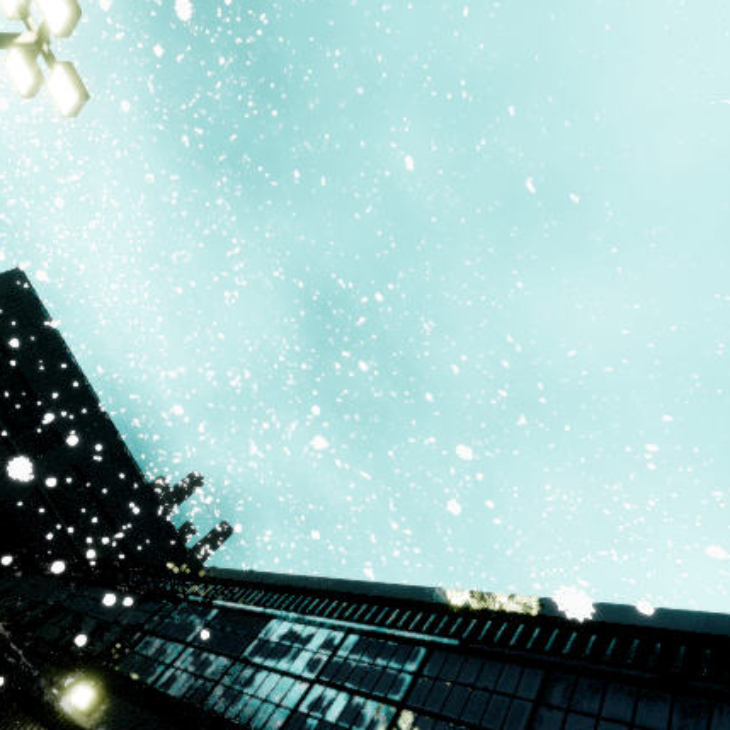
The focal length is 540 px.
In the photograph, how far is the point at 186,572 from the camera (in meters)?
9.32

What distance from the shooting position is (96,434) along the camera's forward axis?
969 inches

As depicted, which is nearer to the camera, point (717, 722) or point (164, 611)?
point (717, 722)

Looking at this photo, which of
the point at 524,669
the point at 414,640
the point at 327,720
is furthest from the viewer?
the point at 414,640

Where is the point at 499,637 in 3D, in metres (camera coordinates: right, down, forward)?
(1.23, 2.56, 5.33)

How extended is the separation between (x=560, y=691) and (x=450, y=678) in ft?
3.39

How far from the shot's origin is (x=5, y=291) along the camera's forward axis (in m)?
22.8

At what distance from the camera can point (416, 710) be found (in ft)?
16.9

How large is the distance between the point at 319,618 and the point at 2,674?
6.54 m

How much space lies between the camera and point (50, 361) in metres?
23.9

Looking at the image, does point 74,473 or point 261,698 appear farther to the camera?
point 74,473

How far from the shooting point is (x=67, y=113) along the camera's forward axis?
8934mm

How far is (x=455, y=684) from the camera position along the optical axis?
523 cm

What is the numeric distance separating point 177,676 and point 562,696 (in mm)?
4999

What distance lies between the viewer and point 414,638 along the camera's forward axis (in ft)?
19.3

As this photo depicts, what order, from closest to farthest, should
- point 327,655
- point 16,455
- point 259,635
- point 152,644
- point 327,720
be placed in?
1. point 327,720
2. point 327,655
3. point 259,635
4. point 152,644
5. point 16,455

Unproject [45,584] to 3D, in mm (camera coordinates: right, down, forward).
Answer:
(-7902, 5390, 12902)

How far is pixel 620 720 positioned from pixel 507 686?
94 cm

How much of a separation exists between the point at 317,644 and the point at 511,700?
2.55 metres

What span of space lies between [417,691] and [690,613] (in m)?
2.47

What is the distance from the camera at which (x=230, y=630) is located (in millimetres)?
7626

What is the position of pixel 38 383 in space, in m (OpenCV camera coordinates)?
(-14.76, 0.84, 23.32)
